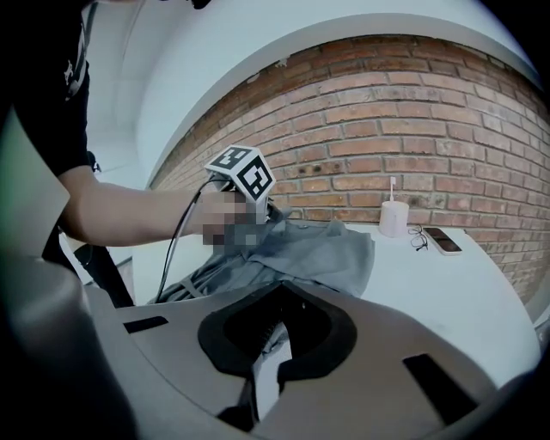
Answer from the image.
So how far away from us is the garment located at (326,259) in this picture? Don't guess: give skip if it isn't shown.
Around 276 mm.

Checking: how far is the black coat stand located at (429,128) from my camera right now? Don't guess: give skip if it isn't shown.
skip

